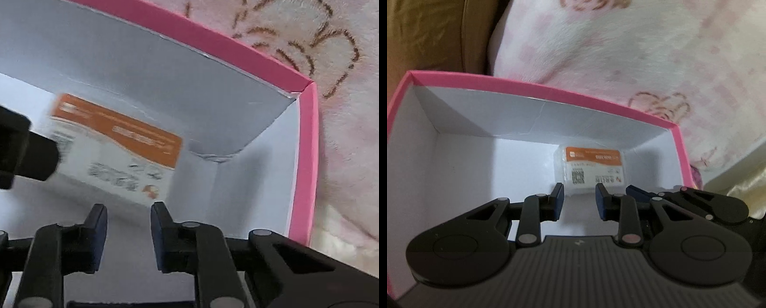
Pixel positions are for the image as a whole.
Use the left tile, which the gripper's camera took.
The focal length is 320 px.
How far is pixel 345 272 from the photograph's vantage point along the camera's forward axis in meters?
0.069

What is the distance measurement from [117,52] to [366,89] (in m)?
0.141

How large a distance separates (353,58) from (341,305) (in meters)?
0.132

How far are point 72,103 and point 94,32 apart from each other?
5.3cm

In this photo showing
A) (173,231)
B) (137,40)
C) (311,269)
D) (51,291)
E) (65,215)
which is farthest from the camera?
(65,215)

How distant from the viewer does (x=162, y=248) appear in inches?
3.86

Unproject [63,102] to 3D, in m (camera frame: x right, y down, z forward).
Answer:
(-0.079, -0.032, 0.191)

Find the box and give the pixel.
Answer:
(305, 159)

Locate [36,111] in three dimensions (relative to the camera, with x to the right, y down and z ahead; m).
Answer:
(-0.107, -0.029, 0.208)

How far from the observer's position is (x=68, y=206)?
0.193 metres

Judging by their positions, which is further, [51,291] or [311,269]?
[311,269]

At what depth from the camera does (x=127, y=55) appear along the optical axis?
0.172m

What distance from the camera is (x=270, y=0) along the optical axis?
0.458 ft

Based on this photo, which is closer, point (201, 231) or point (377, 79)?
point (201, 231)

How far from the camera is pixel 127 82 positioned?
0.192 meters

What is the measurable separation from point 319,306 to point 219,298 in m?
0.021

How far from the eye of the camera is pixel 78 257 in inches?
3.44

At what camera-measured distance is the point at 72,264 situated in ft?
0.287
